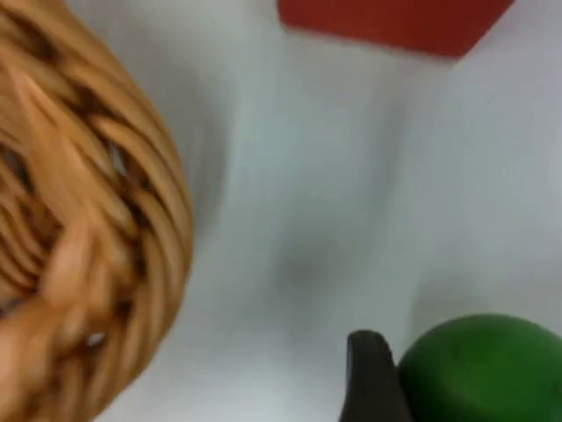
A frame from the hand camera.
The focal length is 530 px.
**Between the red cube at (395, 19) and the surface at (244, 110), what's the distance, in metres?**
0.045 m

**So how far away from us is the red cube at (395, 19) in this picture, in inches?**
4.9 in

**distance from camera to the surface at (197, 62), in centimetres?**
14.6 cm

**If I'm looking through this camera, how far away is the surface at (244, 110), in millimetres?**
146 mm

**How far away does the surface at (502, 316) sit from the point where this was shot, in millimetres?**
120 mm

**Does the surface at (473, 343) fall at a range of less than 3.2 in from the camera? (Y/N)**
N

